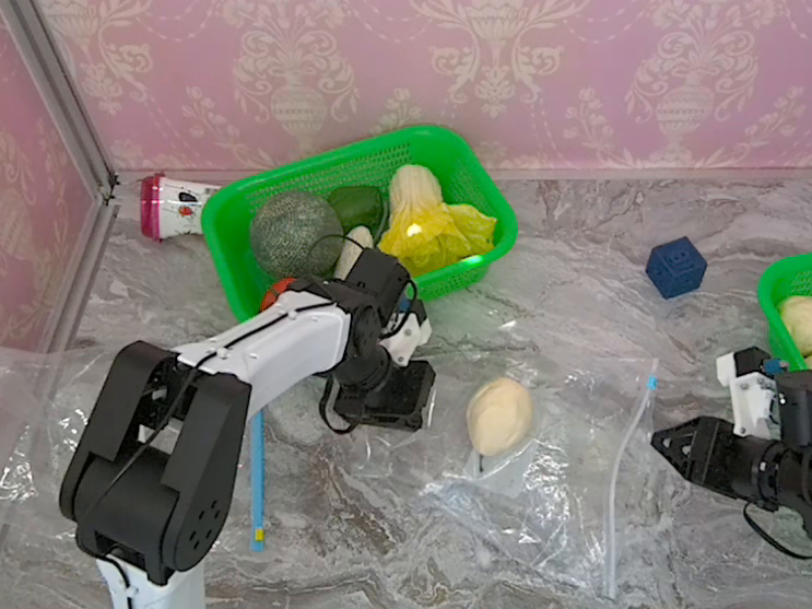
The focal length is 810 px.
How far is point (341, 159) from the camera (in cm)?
113.9
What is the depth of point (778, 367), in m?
0.803
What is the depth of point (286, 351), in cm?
61.8
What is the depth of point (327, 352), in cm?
68.2
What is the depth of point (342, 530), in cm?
89.1
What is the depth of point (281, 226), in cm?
101.7
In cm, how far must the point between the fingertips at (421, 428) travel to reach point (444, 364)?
10.7
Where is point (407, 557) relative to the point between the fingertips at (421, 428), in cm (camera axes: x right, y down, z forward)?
-1.3, 12.5, -6.5
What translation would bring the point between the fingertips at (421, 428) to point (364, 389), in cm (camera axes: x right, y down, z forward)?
-5.4, -6.4, -11.7
